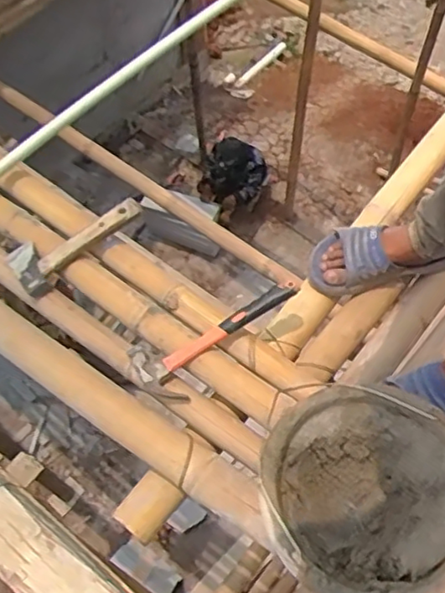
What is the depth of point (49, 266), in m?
1.027
